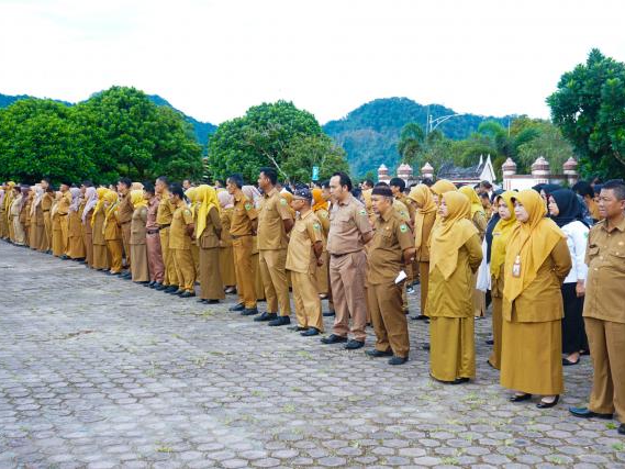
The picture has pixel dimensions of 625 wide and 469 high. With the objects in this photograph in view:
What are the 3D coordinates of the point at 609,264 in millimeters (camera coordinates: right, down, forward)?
(2188, 219, 5135)

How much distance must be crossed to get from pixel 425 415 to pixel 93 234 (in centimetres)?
1122

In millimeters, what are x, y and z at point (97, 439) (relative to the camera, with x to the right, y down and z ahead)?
(-1511, 1444, 5049)

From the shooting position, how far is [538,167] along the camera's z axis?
2917 cm

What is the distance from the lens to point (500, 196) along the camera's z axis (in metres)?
7.04

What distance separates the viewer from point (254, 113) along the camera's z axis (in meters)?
51.5

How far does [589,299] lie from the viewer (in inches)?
206

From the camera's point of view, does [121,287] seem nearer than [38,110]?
Yes

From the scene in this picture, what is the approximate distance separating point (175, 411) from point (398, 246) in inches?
113

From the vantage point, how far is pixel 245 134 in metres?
49.5

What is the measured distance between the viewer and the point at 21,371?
7007 millimetres

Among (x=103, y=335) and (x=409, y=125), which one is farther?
(x=409, y=125)

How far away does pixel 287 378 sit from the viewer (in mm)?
6618

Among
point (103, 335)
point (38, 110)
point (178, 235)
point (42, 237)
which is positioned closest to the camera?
point (103, 335)

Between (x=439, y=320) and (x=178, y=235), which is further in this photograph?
(x=178, y=235)

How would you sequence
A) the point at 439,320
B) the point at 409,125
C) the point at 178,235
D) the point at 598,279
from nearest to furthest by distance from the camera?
1. the point at 598,279
2. the point at 439,320
3. the point at 178,235
4. the point at 409,125

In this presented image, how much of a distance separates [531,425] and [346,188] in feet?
12.1

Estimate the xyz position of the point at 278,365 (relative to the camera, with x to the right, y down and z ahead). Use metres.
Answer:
(-0.34, 1.31, 7.12)

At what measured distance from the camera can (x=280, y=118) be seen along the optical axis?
164 ft

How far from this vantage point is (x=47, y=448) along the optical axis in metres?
4.91

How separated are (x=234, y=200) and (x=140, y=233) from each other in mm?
3576

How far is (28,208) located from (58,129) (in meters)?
15.9

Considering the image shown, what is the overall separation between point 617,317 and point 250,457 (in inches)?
109
